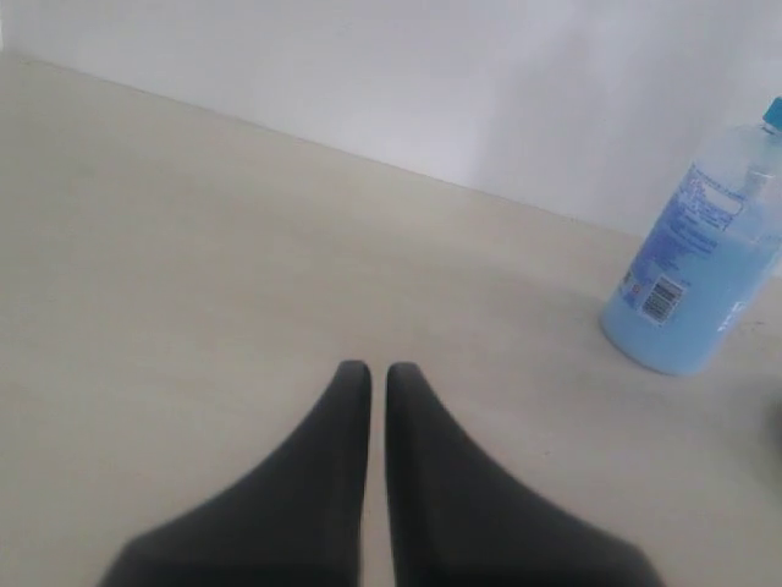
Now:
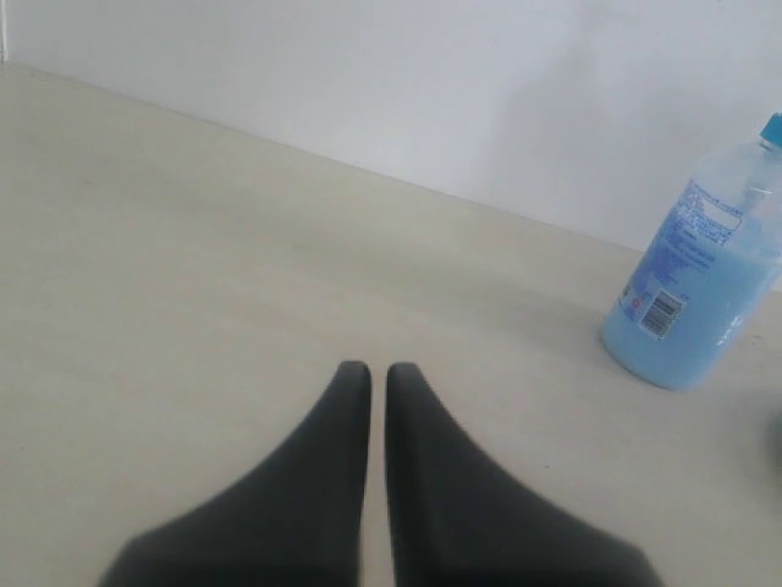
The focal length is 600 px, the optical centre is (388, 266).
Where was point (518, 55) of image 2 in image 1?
[516, 40]
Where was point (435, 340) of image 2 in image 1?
[435, 329]
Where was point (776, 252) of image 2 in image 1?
[778, 237]
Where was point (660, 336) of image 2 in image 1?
[660, 323]
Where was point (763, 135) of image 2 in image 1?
[765, 118]
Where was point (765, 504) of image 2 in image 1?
[767, 490]
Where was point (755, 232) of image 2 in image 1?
[757, 218]
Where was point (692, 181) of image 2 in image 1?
[694, 167]
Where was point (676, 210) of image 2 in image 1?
[677, 196]
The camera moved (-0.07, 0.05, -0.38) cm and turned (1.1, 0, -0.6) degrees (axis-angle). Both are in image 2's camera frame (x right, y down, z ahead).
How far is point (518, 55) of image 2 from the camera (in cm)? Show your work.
In image 1: (516, 40)
Lens distortion: small
With the camera's turn undone = (516, 40) rotated by (-1.1, 0, 0.6) degrees = (517, 54)
Parallax in x = 517 - 518 = -1 px, too small to triangulate
Depth by eye ≈ 61.2 cm
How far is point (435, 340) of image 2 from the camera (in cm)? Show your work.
In image 1: (435, 329)
Lens distortion: small
With the camera's turn undone = (435, 329) rotated by (-1.1, 0, 0.6) degrees = (434, 341)
Parallax in x = 434 - 435 = -1 px, too small to triangulate
Depth by eye ≈ 45.9 cm
